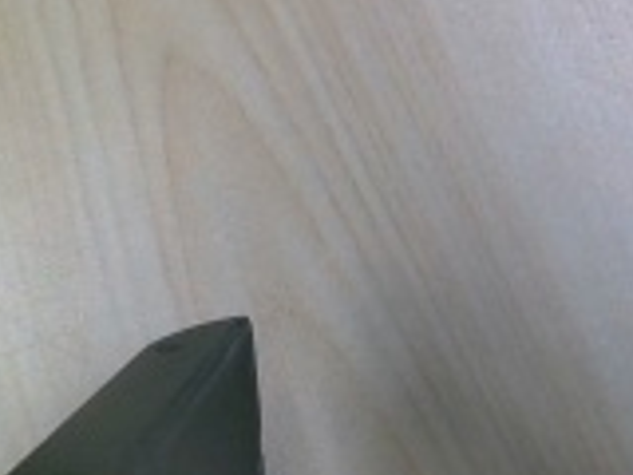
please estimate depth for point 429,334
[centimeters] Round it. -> 12
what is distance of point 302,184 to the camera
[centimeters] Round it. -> 13
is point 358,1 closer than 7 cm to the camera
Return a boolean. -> False
